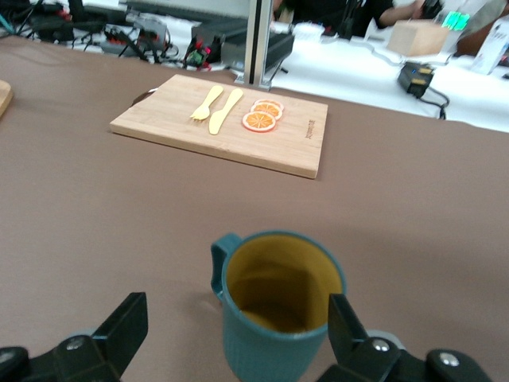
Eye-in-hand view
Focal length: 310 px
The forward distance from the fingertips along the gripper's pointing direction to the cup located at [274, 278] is 9 centimetres.
